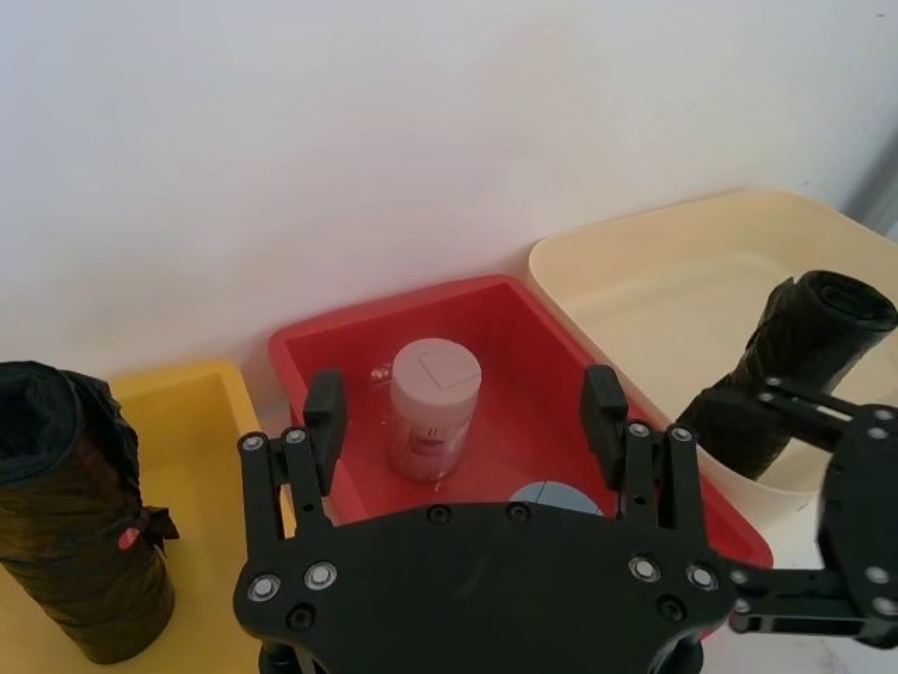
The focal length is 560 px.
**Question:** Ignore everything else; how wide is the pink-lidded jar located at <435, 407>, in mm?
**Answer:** About 46 millimetres

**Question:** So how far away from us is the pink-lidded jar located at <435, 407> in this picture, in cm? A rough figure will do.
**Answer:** About 30 centimetres

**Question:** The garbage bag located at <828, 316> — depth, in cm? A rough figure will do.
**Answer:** About 26 centimetres

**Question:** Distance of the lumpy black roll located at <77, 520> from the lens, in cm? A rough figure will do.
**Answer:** About 18 centimetres

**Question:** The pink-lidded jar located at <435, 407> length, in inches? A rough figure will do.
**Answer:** About 4 inches

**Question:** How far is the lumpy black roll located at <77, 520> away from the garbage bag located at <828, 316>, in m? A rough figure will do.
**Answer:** About 0.32 metres

